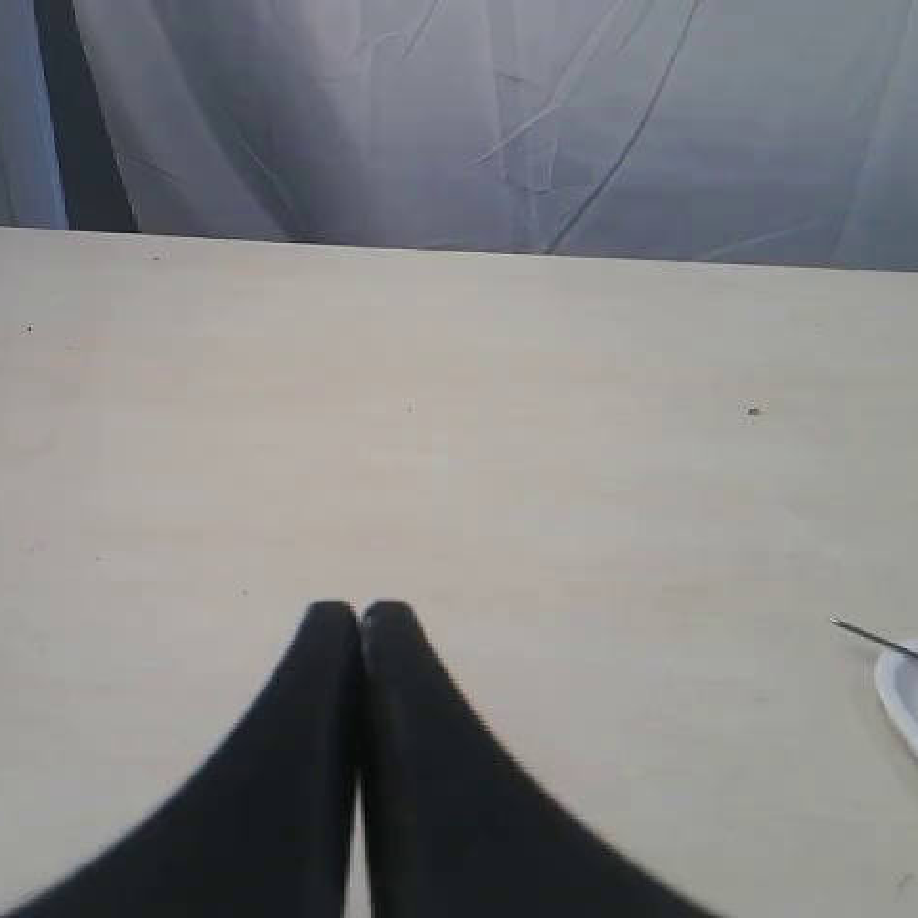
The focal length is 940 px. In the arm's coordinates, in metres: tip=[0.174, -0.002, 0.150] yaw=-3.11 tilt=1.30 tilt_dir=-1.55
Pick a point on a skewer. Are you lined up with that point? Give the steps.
Skewer: pixel (896, 647)
Spot straight below the gripper: below the image
Offset right in the image ~ 0.205 m
Offset up in the image ~ 0.155 m
Image right, in the arm's axes = (cos(yaw), sin(yaw)) = (cos(-3.11), sin(-3.11)) = (-1.000, -0.032)
Image up, in the arm's axes = (-sin(yaw), cos(yaw)) = (0.032, -1.000)
Move = offset right * image right + offset up * image up = 0.205 * (-1.000, -0.032) + 0.155 * (0.032, -1.000) = (-0.200, -0.162) m
Target = tip + move = (0.174, -0.002) + (-0.200, -0.162) = (-0.026, -0.164) m
Length of the move = sqrt((-0.200)**2 + (-0.162)**2) = 0.257 m
Lined up (within 0.02 m)? 0.257 >= 0.02, so no
